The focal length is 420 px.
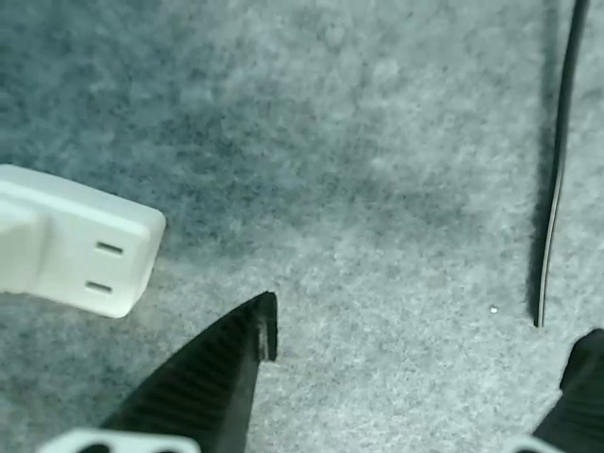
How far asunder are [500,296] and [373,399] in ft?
0.189

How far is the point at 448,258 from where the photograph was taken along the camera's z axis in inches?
5.51

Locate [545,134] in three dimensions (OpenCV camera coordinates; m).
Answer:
(0.070, -0.028, 0.128)

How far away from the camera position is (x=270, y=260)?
0.448ft

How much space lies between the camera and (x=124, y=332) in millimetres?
141

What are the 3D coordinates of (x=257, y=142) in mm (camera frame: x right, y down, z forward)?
(-16, -25, 125)

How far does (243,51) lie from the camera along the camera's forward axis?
11.8 cm

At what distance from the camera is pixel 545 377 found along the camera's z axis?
0.155m

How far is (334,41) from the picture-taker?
0.118 meters

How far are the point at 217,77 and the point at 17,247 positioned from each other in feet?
0.219

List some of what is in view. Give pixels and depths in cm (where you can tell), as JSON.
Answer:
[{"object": "thin black cord", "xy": [559, 160]}, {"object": "two-slot socket", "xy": [86, 249], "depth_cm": 11.1}]

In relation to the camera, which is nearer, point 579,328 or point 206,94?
point 206,94

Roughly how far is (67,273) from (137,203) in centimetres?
2.8

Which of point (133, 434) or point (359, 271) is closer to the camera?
point (133, 434)

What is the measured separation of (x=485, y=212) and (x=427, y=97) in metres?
0.041

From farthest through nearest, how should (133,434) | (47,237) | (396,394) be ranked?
(396,394)
(47,237)
(133,434)

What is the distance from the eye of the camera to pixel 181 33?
0.116 metres

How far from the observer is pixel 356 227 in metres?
0.135
